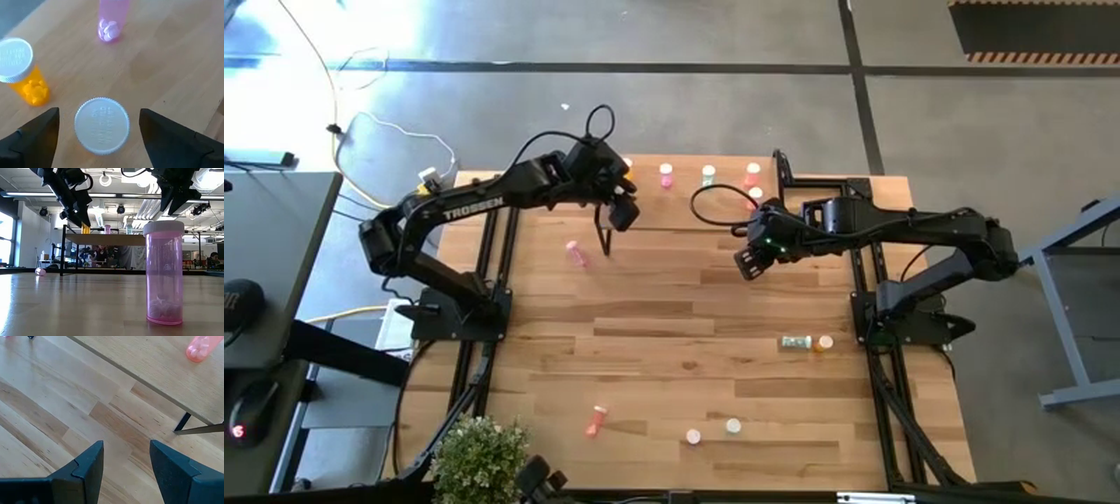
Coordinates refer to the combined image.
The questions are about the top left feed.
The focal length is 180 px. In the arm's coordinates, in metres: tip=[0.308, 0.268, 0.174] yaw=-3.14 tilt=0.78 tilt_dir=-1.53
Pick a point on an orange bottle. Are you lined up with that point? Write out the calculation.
Orange bottle: pixel (21, 75)
Spot straight below the gripper: (103, 117)
Error right in the picture: about -0.046 m
Error up in the picture: about 0.019 m
Picture right, in the arm's axes = (cos(yaw), sin(yaw)) = (cos(-3.14), sin(-3.14)) = (-1.000, -0.002)
Picture up, in the arm's axes = (-sin(yaw), cos(yaw)) = (0.002, -1.000)
Move = error right * picture right + error up * picture up = -0.046 * (-1.000, -0.002) + 0.019 * (0.002, -1.000) = (0.046, -0.019) m
Target = tip + move = (0.308, 0.268) + (0.046, -0.019) = (0.354, 0.249) m
Distance to move = sqrt(0.046^2 + (-0.019)^2) = 0.050 m
Lined up (within 0.02 m)? 0.050 >= 0.02, so no
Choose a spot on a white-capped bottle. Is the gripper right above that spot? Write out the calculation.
White-capped bottle: pixel (101, 125)
Spot straight below the gripper: (103, 117)
Error right in the picture: about -0.003 m
Error up in the picture: about -0.010 m
Picture right, in the arm's axes = (cos(yaw), sin(yaw)) = (cos(-3.14), sin(-3.14)) = (-1.000, -0.002)
Picture up, in the arm's axes = (-sin(yaw), cos(yaw)) = (0.002, -1.000)
Move = error right * picture right + error up * picture up = -0.003 * (-1.000, -0.002) + (-0.010) * (0.002, -1.000) = (0.003, 0.010) m
Target = tip + move = (0.308, 0.268) + (0.003, 0.010) = (0.311, 0.278) m
Distance to move = sqrt(0.003^2 + 0.010^2) = 0.010 m
Lined up (within 0.02 m)? 0.010 < 0.02, so yes
